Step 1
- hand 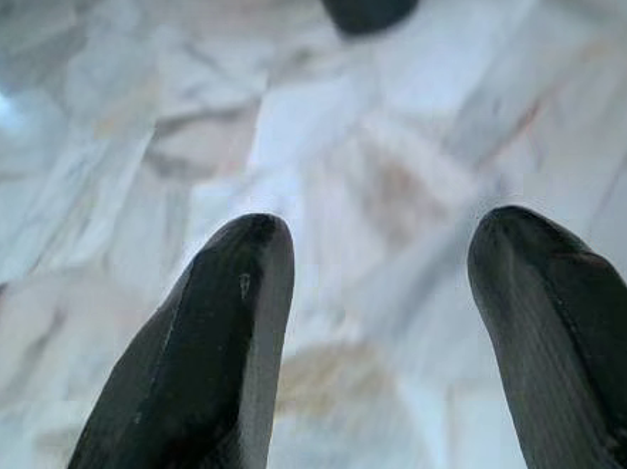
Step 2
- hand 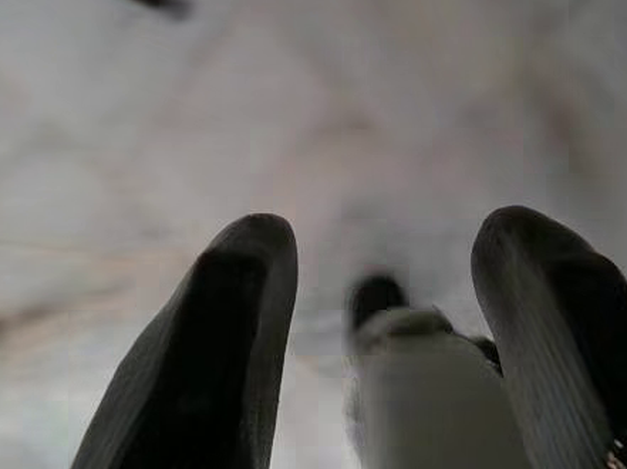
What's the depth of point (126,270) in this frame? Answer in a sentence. The estimated depth of point (126,270) from the camera is 0.704 m.
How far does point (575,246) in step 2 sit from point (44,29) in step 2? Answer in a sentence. The distance separating point (44,29) in step 2 and point (575,246) in step 2 is roughly 0.825 m.
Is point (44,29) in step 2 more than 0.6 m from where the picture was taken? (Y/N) Y
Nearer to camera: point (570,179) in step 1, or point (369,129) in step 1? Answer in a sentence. From the camera's viewpoint, the closer of point (570,179) in step 1 and point (369,129) in step 1 is point (570,179) in step 1.
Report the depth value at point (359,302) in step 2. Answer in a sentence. Looking through the camera, point (359,302) in step 2 is about 0.667 m away.
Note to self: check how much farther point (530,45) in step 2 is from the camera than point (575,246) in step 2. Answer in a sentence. The depth of point (530,45) in step 2 minus the depth of point (575,246) in step 2 comes out to 0.638 m.
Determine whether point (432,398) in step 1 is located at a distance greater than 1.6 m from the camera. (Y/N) N
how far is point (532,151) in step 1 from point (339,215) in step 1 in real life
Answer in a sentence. In the real scene, point (339,215) in step 1 and point (532,151) in step 1 are separated by 0.367 m, point to point.
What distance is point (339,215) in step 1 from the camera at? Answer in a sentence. Looking through the camera, point (339,215) in step 1 is about 1.081 m away.
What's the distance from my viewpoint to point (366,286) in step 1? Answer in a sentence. From where the picture was taken, point (366,286) in step 1 is about 0.981 m away.
